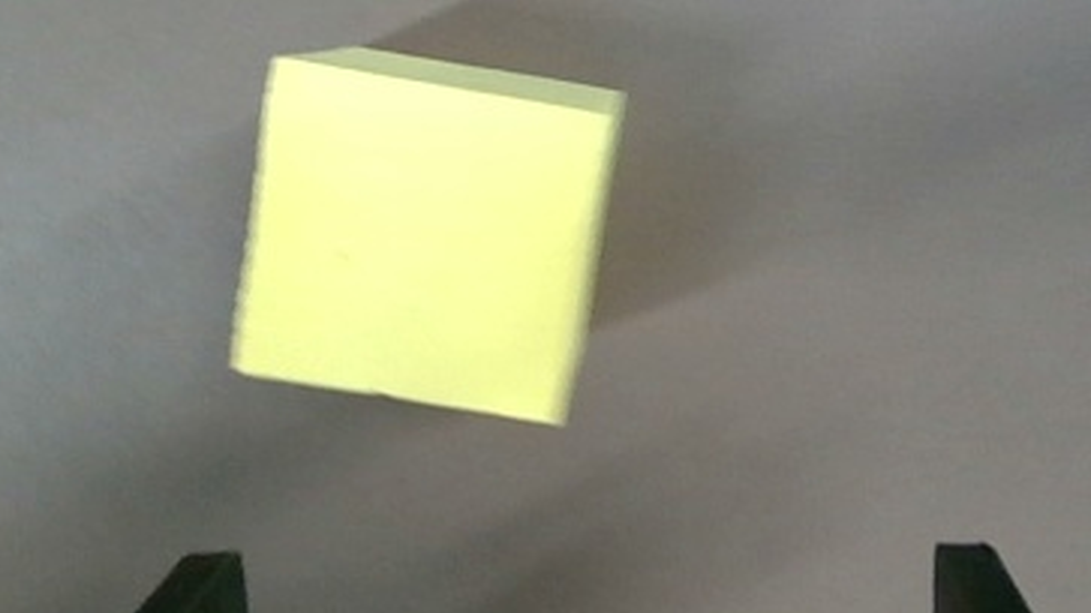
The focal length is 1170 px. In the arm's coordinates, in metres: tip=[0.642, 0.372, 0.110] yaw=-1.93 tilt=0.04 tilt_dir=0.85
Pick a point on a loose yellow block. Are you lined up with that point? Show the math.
Loose yellow block: at (428, 232)
Going straight down, the gripper lands at: (634, 349)
Gap right in the picture ≈ -0.034 m
Gap up in the picture ≈ 0.039 m
Picture right, in the arm's axes = (cos(yaw), sin(yaw)) = (cos(-1.93), sin(-1.93)) = (-0.352, -0.936)
Picture up, in the arm's axes = (-sin(yaw), cos(yaw)) = (0.936, -0.352)
Move = gap right × picture right + gap up × picture up = -0.034 × (-0.352, -0.936) + 0.039 × (0.936, -0.352) = (0.048, 0.018) m
Target = tip + move = (0.642, 0.372) + (0.048, 0.018) = (0.690, 0.390) m
Length of the move = √(0.048² + 0.018²) = 0.051 m
Lined up (within 0.02 m)? 0.051 ≥ 0.02, so no
